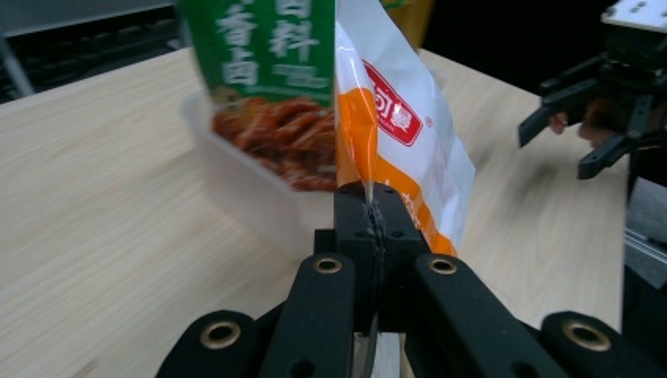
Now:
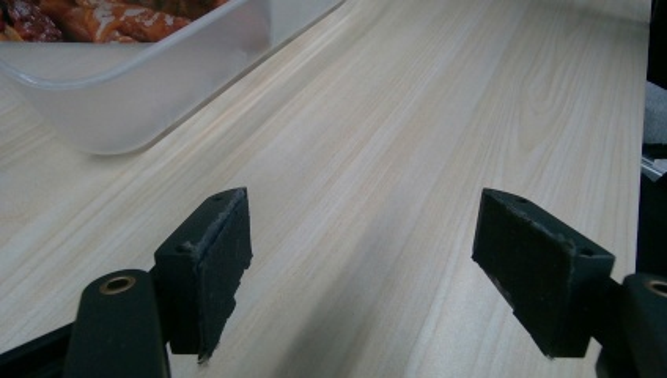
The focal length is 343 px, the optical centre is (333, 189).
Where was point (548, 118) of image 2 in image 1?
[554, 242]
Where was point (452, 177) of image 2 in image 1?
[493, 280]
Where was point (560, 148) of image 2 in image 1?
[564, 263]
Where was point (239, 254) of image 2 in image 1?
on the gripper
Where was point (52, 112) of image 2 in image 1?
[300, 242]
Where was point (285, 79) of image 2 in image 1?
hidden
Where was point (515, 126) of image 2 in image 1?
[532, 247]
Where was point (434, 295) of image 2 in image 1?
hidden
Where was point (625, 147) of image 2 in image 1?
[610, 264]
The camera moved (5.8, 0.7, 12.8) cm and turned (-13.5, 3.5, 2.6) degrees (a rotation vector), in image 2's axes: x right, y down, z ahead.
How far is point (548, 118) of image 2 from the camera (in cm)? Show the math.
Match in image 1: (554, 242)
Lens distortion: small
With the camera's turn undone = (554, 242) rotated by (13.5, -3.5, -2.6) degrees = (525, 151)
Shift in y = 151 − 118 = 33 px
Pixels from centre = 151 − 189 = -38 px
Depth = (focal length × move down − pixels from centre × move ahead) / shift = (343 × 0.7 − (-38) × 12.8) / 33 = (240.1 − (-486.4)) / 33 = 726.5 / 33 = 22.0 cm
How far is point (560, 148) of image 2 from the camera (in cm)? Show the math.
Match in image 1: (564, 263)
Lens distortion: small
With the camera's turn undone = (564, 263) rotated by (13.5, -3.5, -2.6) degrees = (532, 170)
Shift in x = 532 − 560 = -28 px
Pixels from centre = 532 − 333 = 199 px
Depth = (focal length × move right − pixels from centre × move ahead) / shift = (343 × 5.8 − 199 × 12.8) / (-28) = (1989.4 − 2547.2) / (-28) = -557.8 / (-28) = 19.9 cm
